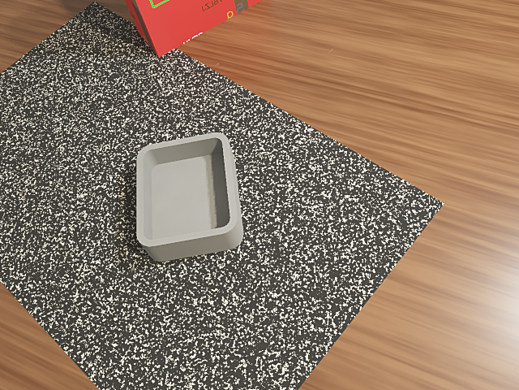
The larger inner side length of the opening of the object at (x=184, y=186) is 8.0 centimetres.
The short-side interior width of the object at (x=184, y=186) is 6.3 centimetres.
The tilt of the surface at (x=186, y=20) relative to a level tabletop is 90 deg.
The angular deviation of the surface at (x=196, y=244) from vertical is 0 deg.
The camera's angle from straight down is 32 deg.
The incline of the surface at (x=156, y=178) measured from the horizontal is 0 deg.
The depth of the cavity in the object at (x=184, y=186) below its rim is 2.1 centimetres.
